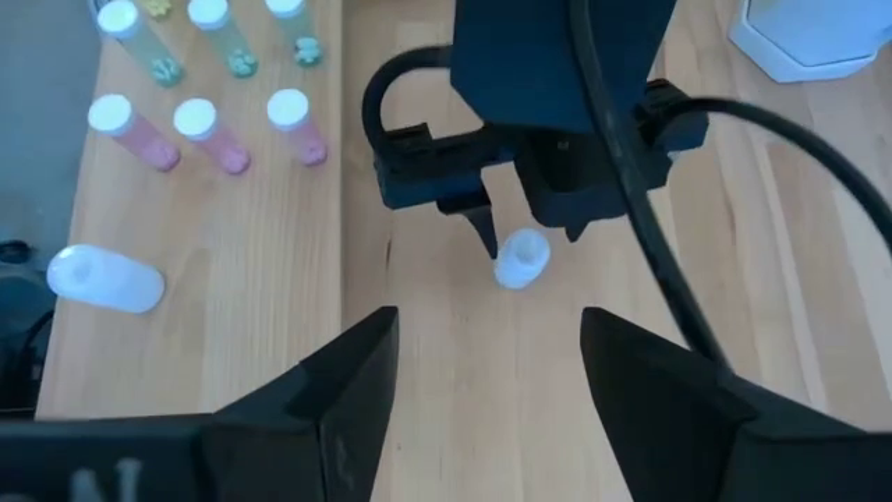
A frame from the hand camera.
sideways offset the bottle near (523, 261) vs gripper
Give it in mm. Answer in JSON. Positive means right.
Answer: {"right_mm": 44}
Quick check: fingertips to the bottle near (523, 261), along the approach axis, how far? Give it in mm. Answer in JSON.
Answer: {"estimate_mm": 198}
